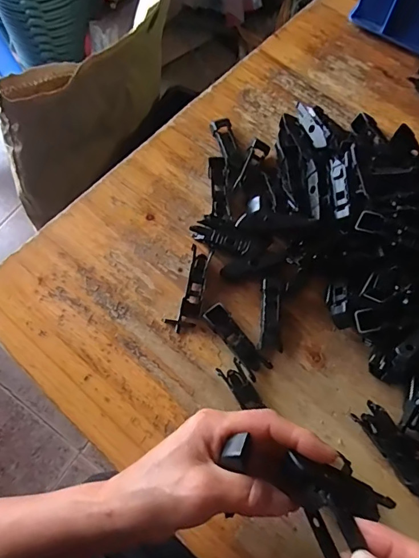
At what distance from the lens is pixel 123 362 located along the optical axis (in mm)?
350

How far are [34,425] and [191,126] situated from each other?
87.0 cm

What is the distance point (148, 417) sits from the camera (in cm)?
33.4

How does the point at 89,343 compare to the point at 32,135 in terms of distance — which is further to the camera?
the point at 32,135

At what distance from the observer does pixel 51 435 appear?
1.018 meters

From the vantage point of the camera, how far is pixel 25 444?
3.299 feet

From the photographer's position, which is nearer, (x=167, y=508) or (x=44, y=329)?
(x=167, y=508)

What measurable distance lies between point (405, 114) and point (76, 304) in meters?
0.380

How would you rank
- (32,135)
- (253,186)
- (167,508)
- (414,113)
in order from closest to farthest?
(167,508) < (253,186) < (414,113) < (32,135)

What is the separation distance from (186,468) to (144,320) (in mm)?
150

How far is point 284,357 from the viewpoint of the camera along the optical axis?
1.170ft

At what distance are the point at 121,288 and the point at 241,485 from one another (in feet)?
0.665

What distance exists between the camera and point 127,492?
0.242m

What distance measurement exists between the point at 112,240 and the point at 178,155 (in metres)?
0.113

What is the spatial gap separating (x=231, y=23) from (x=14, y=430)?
4.144 ft

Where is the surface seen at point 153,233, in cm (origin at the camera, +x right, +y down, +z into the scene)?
(-5.2, -4.2, 39.8)

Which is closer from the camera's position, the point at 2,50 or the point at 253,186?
the point at 253,186

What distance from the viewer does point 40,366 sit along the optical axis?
0.345 metres

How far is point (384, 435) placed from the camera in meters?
0.316

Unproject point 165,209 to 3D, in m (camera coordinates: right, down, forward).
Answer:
(-0.043, -0.066, 0.409)

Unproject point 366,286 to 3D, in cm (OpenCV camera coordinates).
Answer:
(12.6, 0.7, 35.1)

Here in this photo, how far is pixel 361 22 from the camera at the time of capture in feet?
1.619

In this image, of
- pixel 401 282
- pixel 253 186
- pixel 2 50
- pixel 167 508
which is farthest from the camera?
pixel 2 50
